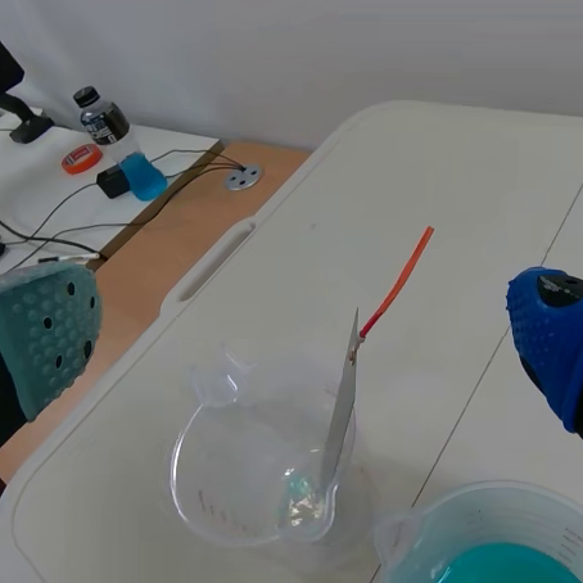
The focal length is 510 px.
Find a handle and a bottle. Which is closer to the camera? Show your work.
Handle: at (242, 230), depth ≈ 49.9 cm
Bottle: at (104, 121), depth ≈ 85.1 cm
Depths: 49.9 < 85.1
Closer to the camera: handle
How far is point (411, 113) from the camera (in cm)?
53.9
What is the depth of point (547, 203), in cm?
40.5
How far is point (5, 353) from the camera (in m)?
0.09
